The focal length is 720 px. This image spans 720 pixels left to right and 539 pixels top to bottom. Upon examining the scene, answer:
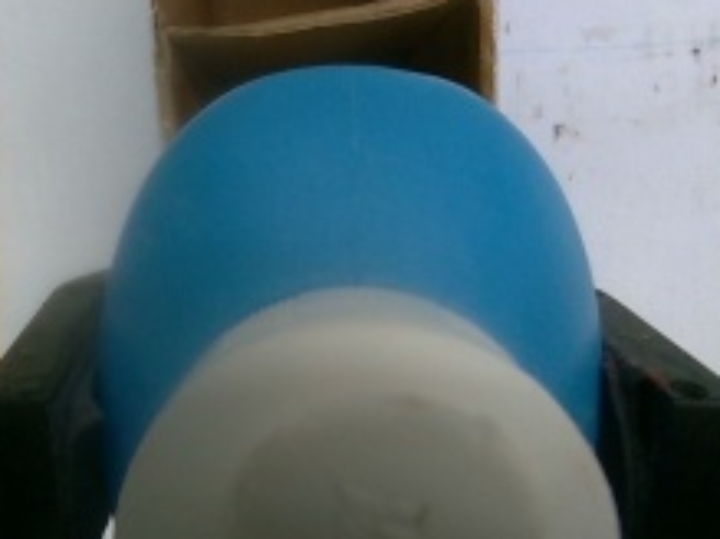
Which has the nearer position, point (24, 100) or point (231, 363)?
point (231, 363)

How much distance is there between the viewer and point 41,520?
0.067 m

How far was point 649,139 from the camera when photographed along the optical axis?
0.390 meters

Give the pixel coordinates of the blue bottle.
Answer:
[346,225]

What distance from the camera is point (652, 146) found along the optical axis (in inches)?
15.39

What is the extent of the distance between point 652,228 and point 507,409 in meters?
0.368

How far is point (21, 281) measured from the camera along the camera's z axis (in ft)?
1.254

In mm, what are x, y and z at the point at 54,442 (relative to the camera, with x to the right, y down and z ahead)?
(-30, 17, 67)

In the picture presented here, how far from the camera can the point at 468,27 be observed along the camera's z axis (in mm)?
224

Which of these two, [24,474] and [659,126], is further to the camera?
[659,126]

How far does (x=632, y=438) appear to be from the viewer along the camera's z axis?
8.0 cm

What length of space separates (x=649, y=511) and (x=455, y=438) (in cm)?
3.4

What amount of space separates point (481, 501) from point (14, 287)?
0.387 meters

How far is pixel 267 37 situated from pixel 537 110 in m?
0.205

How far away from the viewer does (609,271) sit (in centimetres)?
39.8

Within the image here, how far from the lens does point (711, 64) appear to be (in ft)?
1.272

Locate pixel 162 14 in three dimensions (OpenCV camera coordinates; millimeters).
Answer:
(-60, -77, 211)

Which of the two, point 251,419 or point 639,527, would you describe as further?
point 639,527
